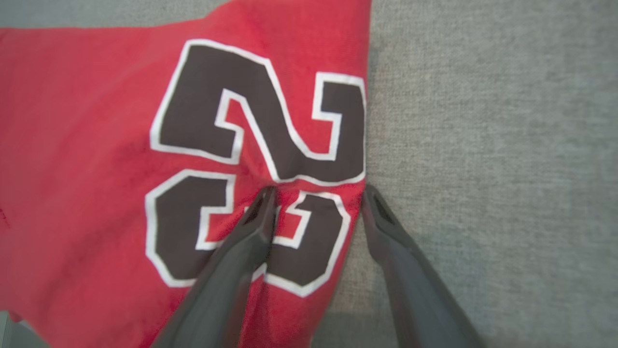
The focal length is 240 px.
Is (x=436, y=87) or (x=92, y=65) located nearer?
(x=436, y=87)

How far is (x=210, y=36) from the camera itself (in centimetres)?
9.1

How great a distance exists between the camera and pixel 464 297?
7.8cm

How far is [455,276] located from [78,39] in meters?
0.21

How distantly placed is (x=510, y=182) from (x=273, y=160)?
83 millimetres

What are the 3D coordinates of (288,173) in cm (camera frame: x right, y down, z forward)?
(-0.7, 0.0, 9.1)

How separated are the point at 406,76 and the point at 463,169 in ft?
0.14

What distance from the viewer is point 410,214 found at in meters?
0.09

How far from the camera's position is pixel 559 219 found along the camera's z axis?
7.2 cm

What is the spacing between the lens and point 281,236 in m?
0.09

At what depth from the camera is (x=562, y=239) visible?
2.81 inches

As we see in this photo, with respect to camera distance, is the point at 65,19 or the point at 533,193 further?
the point at 65,19

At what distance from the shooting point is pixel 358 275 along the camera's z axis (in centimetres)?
9.0

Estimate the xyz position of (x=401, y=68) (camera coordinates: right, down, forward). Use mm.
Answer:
(37, -42, 94)

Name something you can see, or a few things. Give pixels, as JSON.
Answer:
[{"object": "garment", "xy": [97, 121]}]

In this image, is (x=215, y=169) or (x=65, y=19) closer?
(x=215, y=169)

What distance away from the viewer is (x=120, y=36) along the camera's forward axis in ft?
0.39
